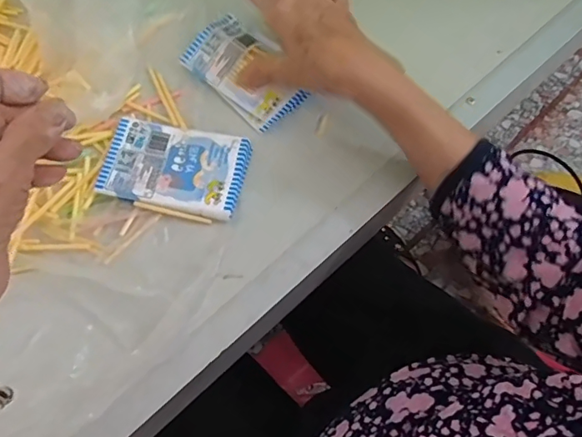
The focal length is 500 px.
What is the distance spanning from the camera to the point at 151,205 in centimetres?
38.4

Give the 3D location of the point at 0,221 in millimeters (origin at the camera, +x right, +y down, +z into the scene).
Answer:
(-134, 1, 238)

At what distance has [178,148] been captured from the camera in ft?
1.326

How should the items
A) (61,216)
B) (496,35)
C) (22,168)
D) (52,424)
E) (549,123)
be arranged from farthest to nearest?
(549,123) > (496,35) > (61,216) > (52,424) > (22,168)

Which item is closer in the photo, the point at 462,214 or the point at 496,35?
the point at 462,214

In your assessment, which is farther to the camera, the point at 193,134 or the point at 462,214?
the point at 193,134

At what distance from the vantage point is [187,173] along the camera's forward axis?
0.396 metres

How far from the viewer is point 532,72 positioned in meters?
0.419

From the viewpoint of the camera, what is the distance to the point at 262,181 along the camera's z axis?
0.398 m

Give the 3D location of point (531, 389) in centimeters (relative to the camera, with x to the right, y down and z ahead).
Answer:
(14.4, 10.2, 29.4)

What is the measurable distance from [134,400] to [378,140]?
0.261m

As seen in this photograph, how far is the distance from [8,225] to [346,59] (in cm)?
21.6

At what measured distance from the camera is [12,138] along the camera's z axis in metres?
0.253

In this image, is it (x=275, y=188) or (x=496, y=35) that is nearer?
(x=275, y=188)

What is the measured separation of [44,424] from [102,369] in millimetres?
46

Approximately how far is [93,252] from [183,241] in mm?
66

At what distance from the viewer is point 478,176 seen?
13.04 inches

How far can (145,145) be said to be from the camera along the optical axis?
0.406m

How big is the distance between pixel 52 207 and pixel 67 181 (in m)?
0.023

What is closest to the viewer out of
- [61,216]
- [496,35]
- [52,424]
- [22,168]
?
[22,168]

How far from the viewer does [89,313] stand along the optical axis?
36.8 cm

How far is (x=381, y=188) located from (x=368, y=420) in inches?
6.81

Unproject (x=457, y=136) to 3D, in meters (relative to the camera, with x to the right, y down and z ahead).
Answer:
(0.113, -0.056, 0.340)
